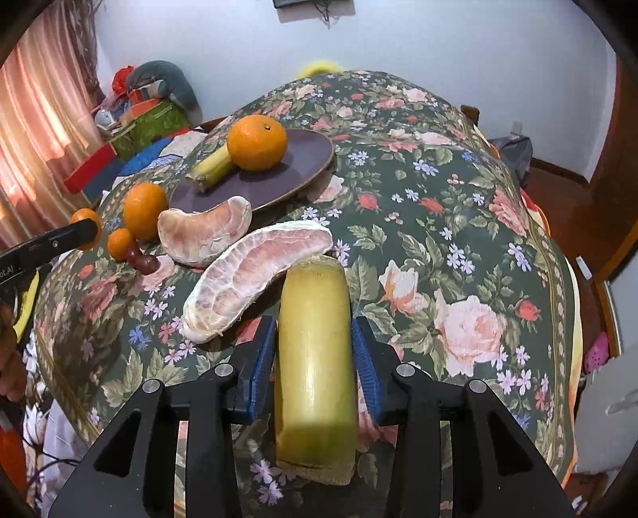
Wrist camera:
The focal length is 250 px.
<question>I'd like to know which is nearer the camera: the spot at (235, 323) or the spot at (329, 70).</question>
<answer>The spot at (235, 323) is nearer.</answer>
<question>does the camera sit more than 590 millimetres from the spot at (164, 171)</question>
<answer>Nope.</answer>
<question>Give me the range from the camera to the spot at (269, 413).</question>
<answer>Somewhere near 107 millimetres.</answer>
